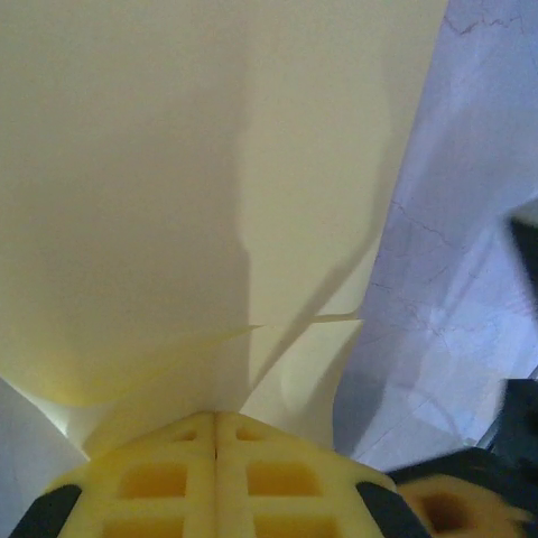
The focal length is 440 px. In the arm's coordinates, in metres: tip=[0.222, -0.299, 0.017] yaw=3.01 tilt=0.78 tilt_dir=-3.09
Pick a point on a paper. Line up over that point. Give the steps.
Paper: pixel (196, 168)
Spot straight below the gripper: (207, 432)
Gap right in the picture: about -0.002 m
Gap up in the picture: about 0.056 m
Picture right, in the arm's axes = (cos(yaw), sin(yaw)) = (cos(3.01), sin(3.01)) = (-0.991, 0.131)
Picture up, in the arm's axes = (-sin(yaw), cos(yaw)) = (-0.131, -0.991)
Move = gap right * picture right + gap up * picture up = -0.002 * (-0.991, 0.131) + 0.056 * (-0.131, -0.991) = (-0.005, -0.056) m
Goal = tip + move = (0.222, -0.299) + (-0.005, -0.056) = (0.217, -0.355) m
Length of the move = sqrt((-0.005)^2 + (-0.056)^2) = 0.056 m
Lined up to begin with (within 0.02 m)? 0.056 >= 0.02, so no
